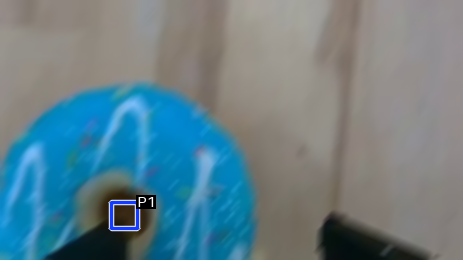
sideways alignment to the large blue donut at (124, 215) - left 30 mm
